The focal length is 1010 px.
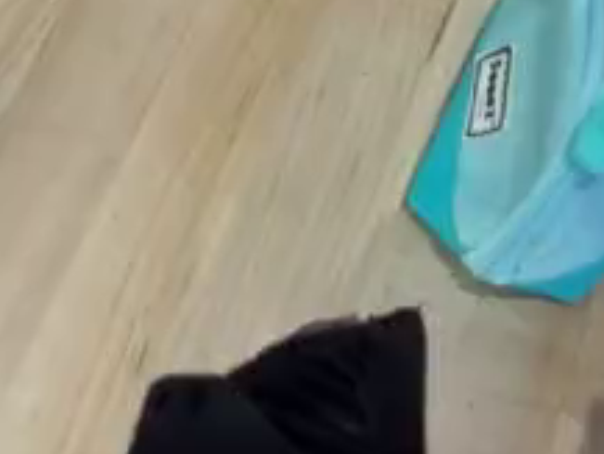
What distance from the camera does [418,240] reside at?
38.0cm

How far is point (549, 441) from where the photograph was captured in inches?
14.05

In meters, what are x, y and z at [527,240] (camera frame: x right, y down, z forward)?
(0.074, 0.005, 0.328)

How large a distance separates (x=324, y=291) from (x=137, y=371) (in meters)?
0.07

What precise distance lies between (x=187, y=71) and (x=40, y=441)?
0.15 m

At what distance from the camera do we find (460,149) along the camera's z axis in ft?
1.18

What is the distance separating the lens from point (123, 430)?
35.3 cm

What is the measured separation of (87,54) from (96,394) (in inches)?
5.10

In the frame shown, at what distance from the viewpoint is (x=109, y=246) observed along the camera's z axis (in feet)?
1.23

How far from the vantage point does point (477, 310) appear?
0.37m

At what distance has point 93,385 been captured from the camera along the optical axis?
358 millimetres

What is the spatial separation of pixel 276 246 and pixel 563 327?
0.11 m

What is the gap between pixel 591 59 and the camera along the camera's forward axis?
0.981ft

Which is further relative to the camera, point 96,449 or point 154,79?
point 154,79

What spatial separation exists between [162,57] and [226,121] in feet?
0.12

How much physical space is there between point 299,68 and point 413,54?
46 mm

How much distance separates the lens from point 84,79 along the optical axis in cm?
39.5

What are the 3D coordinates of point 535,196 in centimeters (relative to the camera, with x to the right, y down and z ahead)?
(7.4, -1.0, 31.3)

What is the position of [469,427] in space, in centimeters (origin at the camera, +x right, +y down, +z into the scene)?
(6.0, 7.2, 35.8)
